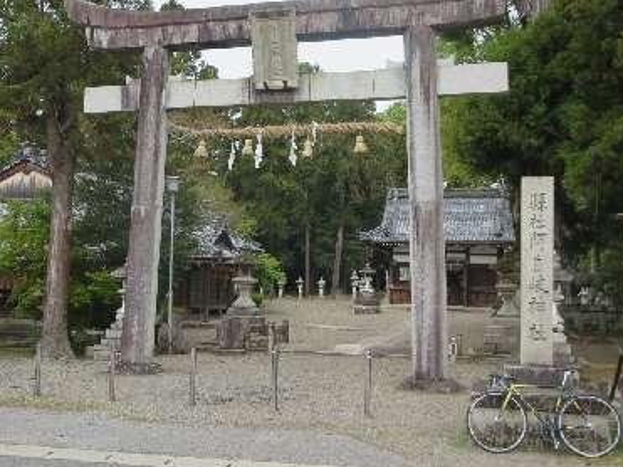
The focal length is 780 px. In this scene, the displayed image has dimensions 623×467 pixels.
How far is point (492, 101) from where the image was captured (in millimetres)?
20351

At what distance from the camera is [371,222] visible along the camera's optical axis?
58396 mm

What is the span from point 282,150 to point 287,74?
39.3 metres

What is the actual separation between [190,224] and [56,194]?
6.23 metres

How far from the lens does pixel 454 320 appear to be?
33.3 m

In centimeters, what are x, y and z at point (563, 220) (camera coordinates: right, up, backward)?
(732, 36, -2278)

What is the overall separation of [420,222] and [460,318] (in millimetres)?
21446

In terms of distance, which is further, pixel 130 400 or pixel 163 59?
pixel 163 59

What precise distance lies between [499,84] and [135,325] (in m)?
8.08

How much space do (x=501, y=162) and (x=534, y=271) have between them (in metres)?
10.4

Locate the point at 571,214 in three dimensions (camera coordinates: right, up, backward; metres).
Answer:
(7.52, 0.56, -22.67)

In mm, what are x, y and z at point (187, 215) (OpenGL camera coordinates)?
(-4004, 567, -24991)

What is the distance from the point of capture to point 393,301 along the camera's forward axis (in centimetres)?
4508

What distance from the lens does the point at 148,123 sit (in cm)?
1523

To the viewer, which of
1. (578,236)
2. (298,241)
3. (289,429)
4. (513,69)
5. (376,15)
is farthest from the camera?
(298,241)

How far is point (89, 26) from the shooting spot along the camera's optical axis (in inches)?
616

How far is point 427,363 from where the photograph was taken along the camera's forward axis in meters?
13.5

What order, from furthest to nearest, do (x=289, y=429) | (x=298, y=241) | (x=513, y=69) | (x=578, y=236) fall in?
(x=298, y=241)
(x=578, y=236)
(x=513, y=69)
(x=289, y=429)

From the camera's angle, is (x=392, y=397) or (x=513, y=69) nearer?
(x=392, y=397)

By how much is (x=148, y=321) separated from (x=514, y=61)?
11334 mm

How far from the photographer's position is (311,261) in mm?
57621

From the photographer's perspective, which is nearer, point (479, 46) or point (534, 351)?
point (534, 351)

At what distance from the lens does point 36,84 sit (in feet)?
61.0
